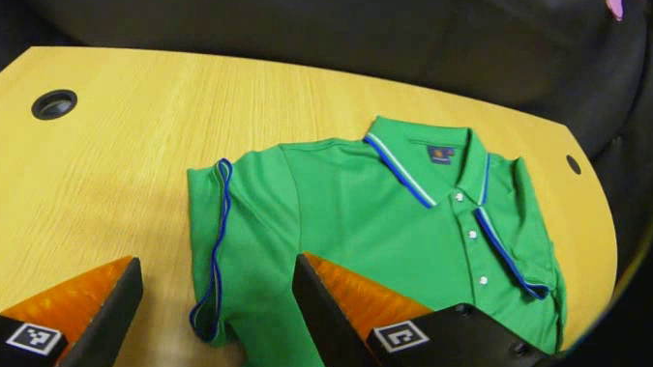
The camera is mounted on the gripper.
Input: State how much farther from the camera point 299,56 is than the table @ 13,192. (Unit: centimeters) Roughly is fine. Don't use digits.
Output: Twenty-two centimetres.
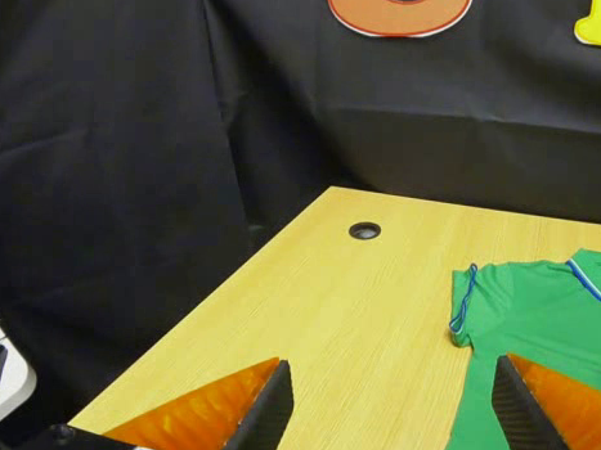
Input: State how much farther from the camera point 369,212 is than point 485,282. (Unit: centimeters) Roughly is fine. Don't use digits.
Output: Twenty-two centimetres.
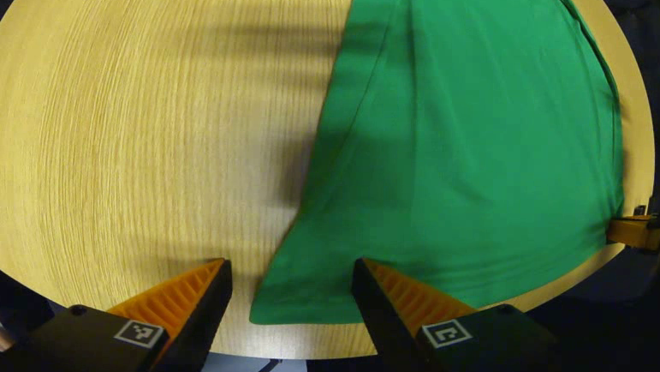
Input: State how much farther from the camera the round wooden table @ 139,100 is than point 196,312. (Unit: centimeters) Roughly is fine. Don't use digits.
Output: Four centimetres.
